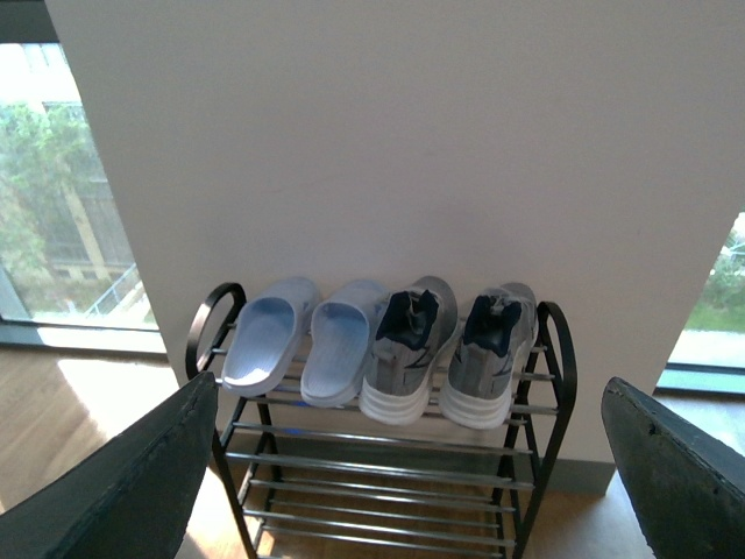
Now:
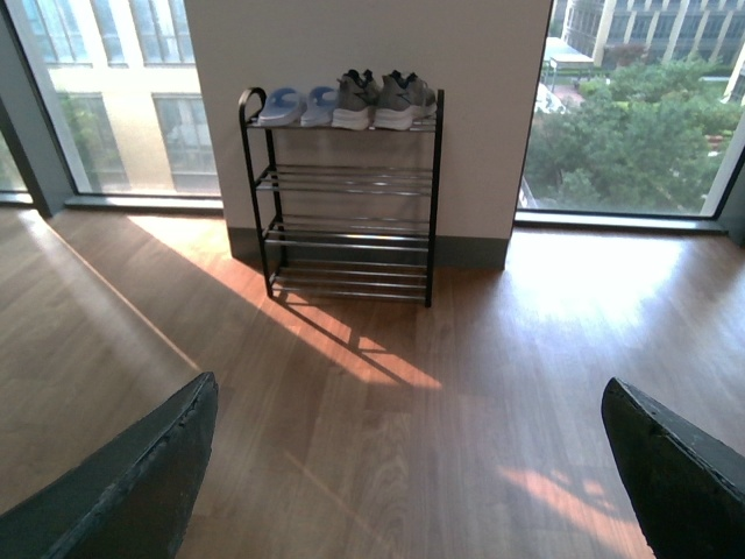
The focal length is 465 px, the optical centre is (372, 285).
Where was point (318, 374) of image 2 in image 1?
hidden
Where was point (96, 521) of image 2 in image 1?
on the gripper
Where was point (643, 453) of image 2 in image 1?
on the gripper
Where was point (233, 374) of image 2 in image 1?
hidden
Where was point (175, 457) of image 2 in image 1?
on the gripper
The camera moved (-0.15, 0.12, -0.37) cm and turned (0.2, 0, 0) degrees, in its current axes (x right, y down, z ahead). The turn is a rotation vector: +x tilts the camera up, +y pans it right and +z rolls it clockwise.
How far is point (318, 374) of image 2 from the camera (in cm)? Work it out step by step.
Same point in image 1: hidden, so can't triangulate
Depth ≈ 111.3 cm
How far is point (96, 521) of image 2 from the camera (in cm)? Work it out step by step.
Same point in image 1: it moves with the camera, so can't triangulate
Depth ≈ 6.3 cm
